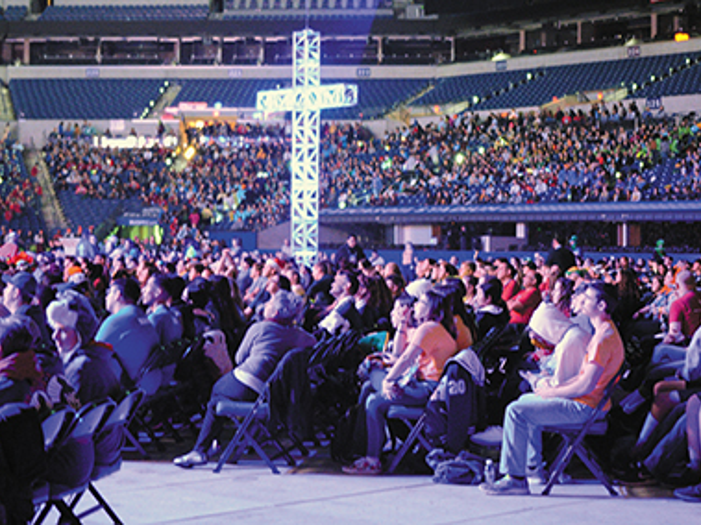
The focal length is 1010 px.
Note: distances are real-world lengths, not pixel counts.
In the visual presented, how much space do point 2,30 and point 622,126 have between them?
30771mm

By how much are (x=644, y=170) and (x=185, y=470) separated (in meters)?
23.2

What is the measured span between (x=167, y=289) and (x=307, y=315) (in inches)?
96.1

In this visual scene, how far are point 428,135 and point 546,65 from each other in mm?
10287

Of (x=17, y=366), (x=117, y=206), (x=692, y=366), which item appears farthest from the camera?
(x=117, y=206)

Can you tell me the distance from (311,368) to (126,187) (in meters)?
32.0

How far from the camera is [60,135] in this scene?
4333 centimetres

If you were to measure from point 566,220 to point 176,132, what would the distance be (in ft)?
75.1

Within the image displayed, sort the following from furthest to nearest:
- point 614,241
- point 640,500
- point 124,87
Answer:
point 124,87 > point 614,241 > point 640,500

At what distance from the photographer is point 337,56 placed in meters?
49.1

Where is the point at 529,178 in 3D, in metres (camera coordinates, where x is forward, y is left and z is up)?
(30.04, -5.32, 2.50)

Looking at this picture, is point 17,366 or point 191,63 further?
point 191,63

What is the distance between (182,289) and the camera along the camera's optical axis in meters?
9.61

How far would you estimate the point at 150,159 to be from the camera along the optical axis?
135 feet

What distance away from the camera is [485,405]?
22.6 feet

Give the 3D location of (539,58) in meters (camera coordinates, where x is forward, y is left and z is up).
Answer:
(45.81, -8.53, 9.24)

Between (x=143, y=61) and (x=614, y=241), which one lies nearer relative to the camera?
(x=614, y=241)

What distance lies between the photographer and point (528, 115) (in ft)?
123

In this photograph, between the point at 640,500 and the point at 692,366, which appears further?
the point at 692,366

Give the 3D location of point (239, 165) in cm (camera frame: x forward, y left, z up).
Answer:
(4044, 445, 389)

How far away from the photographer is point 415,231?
3150cm

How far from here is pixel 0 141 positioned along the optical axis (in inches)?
1690

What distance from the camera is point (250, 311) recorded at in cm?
1091
